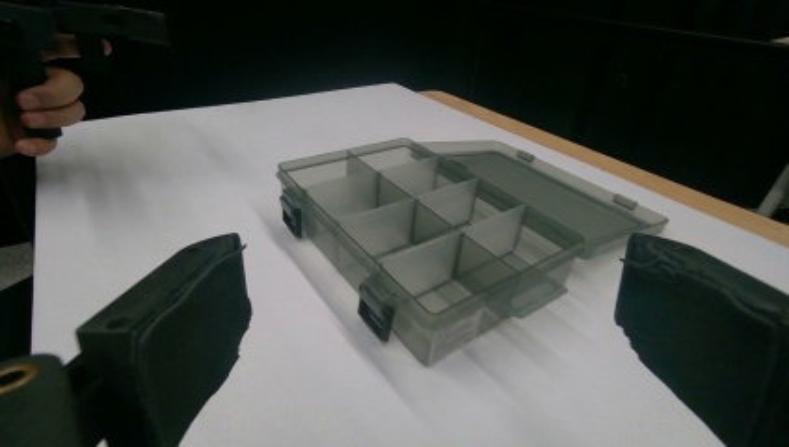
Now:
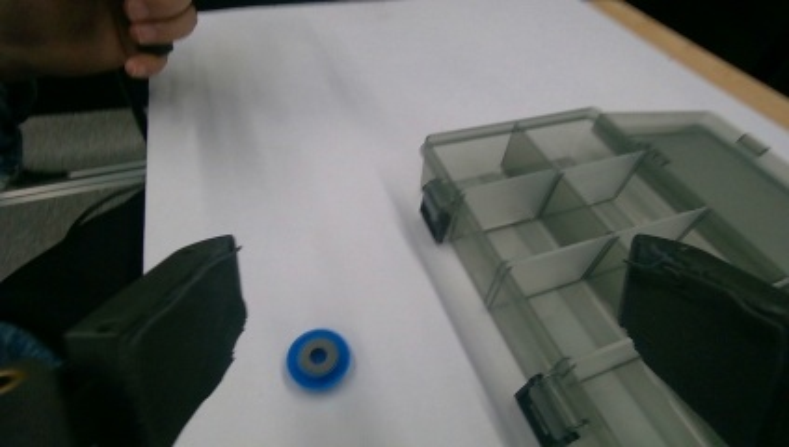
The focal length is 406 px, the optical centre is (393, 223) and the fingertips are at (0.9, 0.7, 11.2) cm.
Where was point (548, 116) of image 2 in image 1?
[372, 145]
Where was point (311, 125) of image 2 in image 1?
[191, 182]
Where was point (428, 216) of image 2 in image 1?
[289, 221]
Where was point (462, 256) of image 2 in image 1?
[321, 246]
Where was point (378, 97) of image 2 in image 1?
[249, 160]
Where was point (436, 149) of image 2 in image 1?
[289, 173]
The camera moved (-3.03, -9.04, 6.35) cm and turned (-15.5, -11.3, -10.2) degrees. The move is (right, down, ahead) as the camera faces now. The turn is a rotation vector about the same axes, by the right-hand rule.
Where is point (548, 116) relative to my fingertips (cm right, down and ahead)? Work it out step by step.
Match in image 1: (372, 145)
Lens distortion: small
Corrected for the turn = (372, 145) rotated by (15.5, 11.3, 10.2) degrees = (481, 25)
Disparity in y = 25 − 116 = -91 px
Pixels from centre = 25 − 223 = -198 px
Depth = (focal length × move down − pixels from centre × move ahead) ÷ disparity = (406 × (-9.04) − (-198) × 6.35) ÷ (-91) = (-3670.24 − (-1257.3)) ÷ (-91) = -2412.94 ÷ (-91) = 26.5 cm
Right of the camera = (x − centre x) × depth ÷ focal length = (548 − 393) × 26.5 ÷ 406 = 10.1 cm
Down from the camera = (y − centre y) × depth ÷ focal length = (116 − 223) × 26.5 ÷ 406 = -7.0 cm
From the fingertips = (right, down, depth) − fingertips = (10.1, -7.0, 26.5) − (0.9, 0.7, 11.2) = (9.2, -7.7, 15.3) cm
Between the fingers? no
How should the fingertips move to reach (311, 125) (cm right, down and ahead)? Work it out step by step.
Match in image 1: (191, 182)
Lens distortion: small
Corrected for the turn = (191, 182) rotated by (15.5, 11.3, 10.2) degrees = (292, 44)
Disparity in y = 44 − 125 = -81 px
Pixels from centre = 44 − 223 = -179 px
Depth = (focal length × move down − pixels from centre × move ahead) ÷ disparity = (406 × (-9.04) − (-179) × 6.35) ÷ (-81) = (-3670.24 − (-1136.65)) ÷ (-81) = -2533.59 ÷ (-81) = 31.3 cm
Right of the camera = (x − centre x) × depth ÷ focal length = (311 − 393) × 31.3 ÷ 406 = -6.3 cm
Down from the camera = (y − centre y) × depth ÷ focal length = (125 − 223) × 31.3 ÷ 406 = -7.6 cm
From the fingertips = (right, down, depth) − fingertips = (-6.3, -7.6, 31.3) − (0.9, 0.7, 11.2) = (-7.2, -8.3, 20.1) cm
Between the fingers? no
